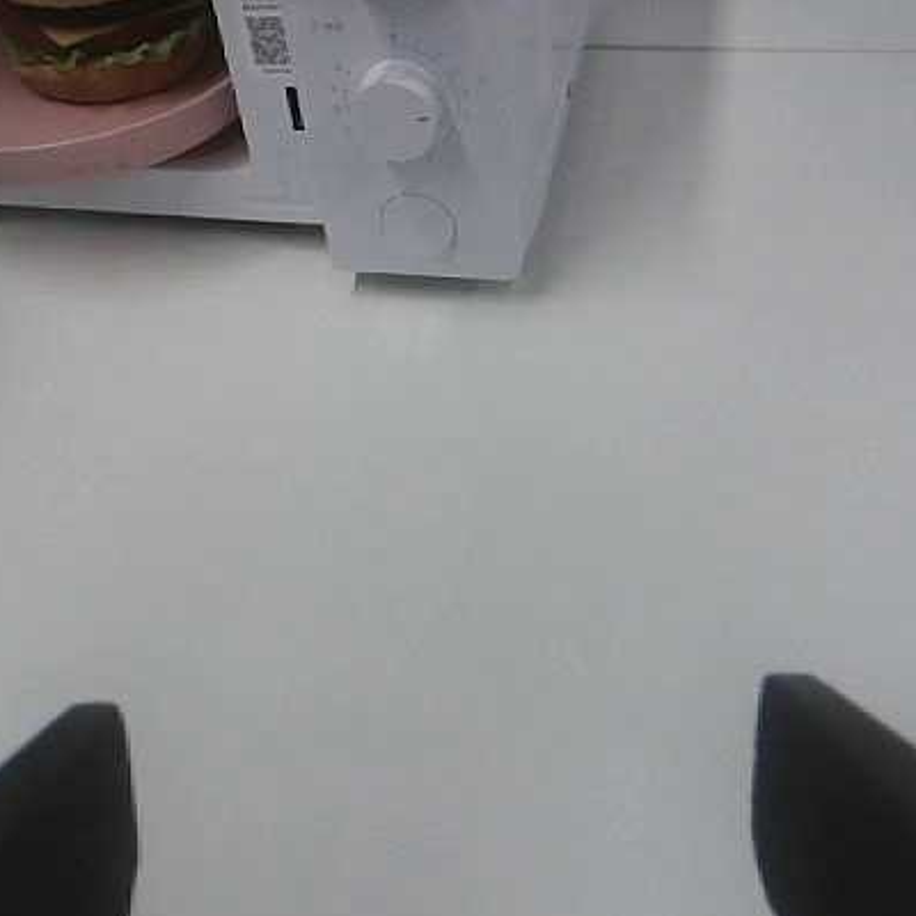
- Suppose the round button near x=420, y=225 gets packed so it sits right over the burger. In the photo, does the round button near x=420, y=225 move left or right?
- left
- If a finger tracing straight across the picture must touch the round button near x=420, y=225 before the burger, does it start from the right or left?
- right
